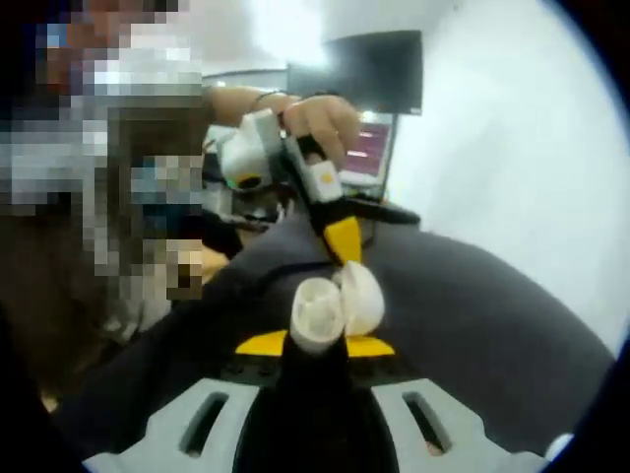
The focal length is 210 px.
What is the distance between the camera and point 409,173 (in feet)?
4.972

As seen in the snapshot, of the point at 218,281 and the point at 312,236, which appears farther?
the point at 312,236

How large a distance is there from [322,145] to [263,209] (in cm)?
195.6

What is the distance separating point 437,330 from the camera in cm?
14.3

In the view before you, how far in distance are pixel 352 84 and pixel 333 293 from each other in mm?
786

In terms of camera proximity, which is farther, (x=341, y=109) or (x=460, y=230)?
(x=460, y=230)

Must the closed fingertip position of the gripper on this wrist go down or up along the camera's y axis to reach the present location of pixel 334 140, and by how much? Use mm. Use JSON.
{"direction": "up", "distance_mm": 138}

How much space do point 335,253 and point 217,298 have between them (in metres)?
0.106

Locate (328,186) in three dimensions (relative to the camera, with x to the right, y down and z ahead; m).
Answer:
(0.010, -0.040, 0.161)

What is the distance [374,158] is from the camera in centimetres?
67.3

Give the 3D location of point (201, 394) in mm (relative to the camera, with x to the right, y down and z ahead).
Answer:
(-38, 52, 47)

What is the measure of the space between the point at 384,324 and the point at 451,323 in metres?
0.075

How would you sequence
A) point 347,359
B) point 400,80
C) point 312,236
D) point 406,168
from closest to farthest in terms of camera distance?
point 347,359 → point 312,236 → point 400,80 → point 406,168

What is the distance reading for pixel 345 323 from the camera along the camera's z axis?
0.321 feet

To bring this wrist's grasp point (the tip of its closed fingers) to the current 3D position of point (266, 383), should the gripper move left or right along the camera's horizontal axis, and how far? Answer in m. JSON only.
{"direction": "left", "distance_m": 0.028}

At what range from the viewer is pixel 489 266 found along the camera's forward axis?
37.3 cm

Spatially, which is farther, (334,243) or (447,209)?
(447,209)

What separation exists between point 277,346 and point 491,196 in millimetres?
892

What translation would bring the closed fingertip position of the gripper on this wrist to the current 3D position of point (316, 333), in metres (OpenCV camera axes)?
(-0.011, -0.009, -0.034)

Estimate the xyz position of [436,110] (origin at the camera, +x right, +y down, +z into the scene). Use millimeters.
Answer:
(810, -845, 1025)

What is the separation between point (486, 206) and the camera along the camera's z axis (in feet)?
2.029

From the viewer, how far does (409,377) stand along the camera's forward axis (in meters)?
0.062

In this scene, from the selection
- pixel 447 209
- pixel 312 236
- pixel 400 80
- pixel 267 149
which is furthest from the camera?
pixel 447 209

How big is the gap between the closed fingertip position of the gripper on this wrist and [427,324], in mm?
93

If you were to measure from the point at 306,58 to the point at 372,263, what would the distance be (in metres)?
0.953

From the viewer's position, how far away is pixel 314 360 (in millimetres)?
100

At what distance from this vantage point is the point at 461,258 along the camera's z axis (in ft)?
1.296
